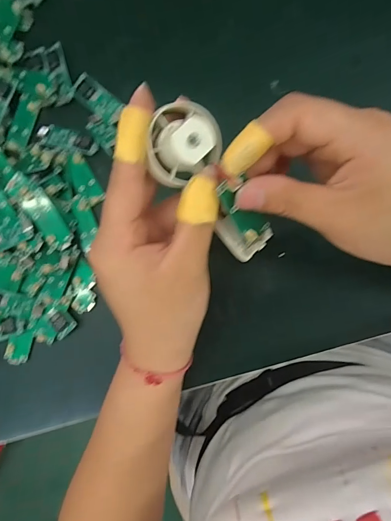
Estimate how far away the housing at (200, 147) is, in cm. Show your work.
Edge pixels: (162, 105), (245, 262)
Actual span ≈ 9.2 cm
Apparent span = √((245 - 162)² + (262 - 105)²) = 178 px
Focal length ≈ 330 px
Depth = focal length · actual span / apparent span = 330 · 9.2 / 178 = 17.1 cm
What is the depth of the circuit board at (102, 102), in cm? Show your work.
Edge pixels: (75, 81), (119, 118)
Actual span ≈ 4.8 cm
Apparent span = √((119 - 75)² + (118 - 81)²) = 57 px
Depth = focal length · actual span / apparent span = 330 · 4.8 / 57 = 27.8 cm
